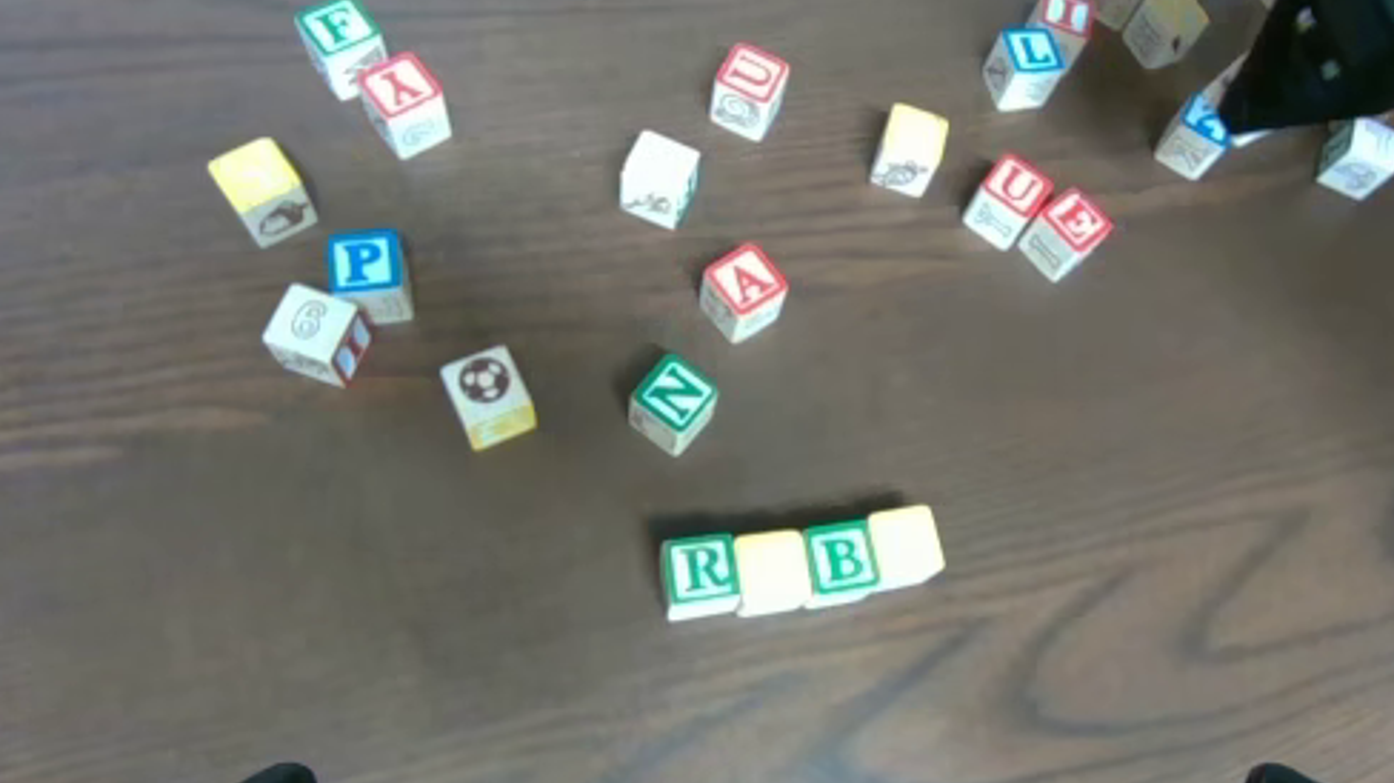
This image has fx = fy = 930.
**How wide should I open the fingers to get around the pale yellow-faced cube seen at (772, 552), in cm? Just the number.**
3.1

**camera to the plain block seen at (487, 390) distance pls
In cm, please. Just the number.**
40.0

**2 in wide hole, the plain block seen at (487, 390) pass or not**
Yes.

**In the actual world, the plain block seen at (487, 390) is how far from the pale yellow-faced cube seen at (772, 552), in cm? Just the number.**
14.1

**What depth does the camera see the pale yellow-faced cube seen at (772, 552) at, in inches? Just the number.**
15.6

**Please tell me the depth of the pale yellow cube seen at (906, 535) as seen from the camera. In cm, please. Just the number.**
41.0

